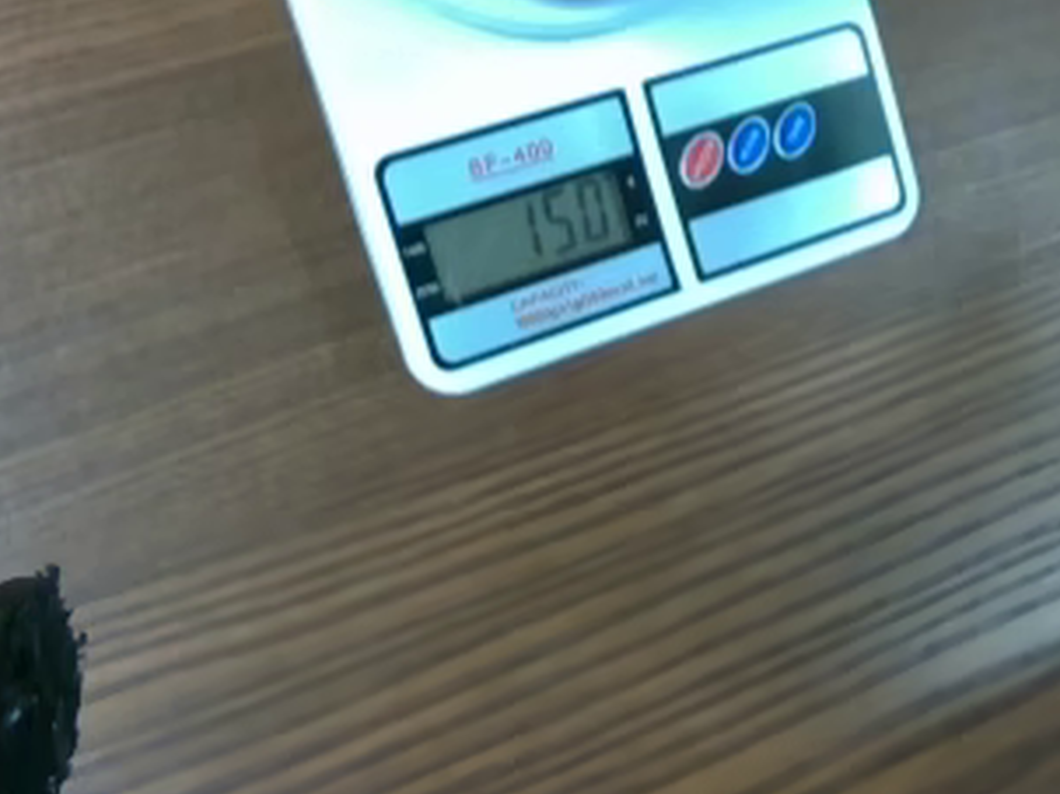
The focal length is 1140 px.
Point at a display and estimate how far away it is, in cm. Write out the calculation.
Location: (523, 239)
Opposite edges: (434, 266), (621, 205)
Size in the image = sqrt((621 - 434)^2 + (266 - 205)^2) = 197 px
Physical size ≈ 5.1 cm
Distance from the camera = focal length * physical size / size in the image = 1140 * 5.1 / 197 = 29.5 cm
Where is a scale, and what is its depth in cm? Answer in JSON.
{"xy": [620, 145], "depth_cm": 29.8}
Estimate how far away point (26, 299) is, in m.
0.27
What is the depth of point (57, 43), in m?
0.28
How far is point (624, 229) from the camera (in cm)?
29.9
